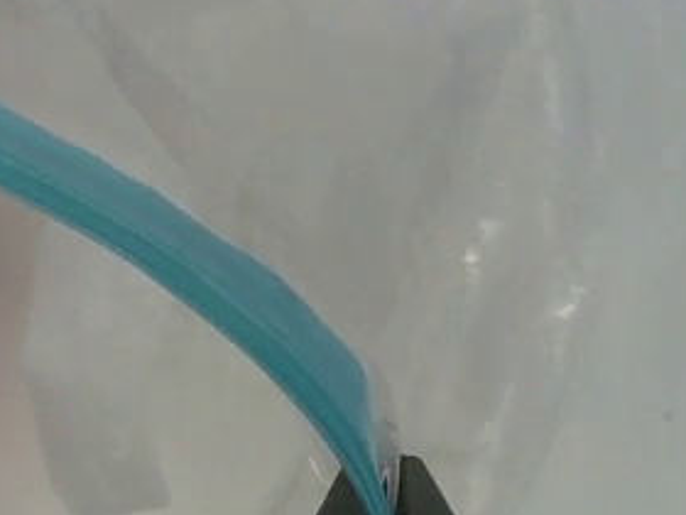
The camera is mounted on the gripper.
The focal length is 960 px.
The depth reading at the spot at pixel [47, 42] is 45.5cm.
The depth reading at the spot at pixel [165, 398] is 43.2cm.
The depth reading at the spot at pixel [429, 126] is 44.6cm.
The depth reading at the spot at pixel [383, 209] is 43.9cm.
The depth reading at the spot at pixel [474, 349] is 42.7cm.
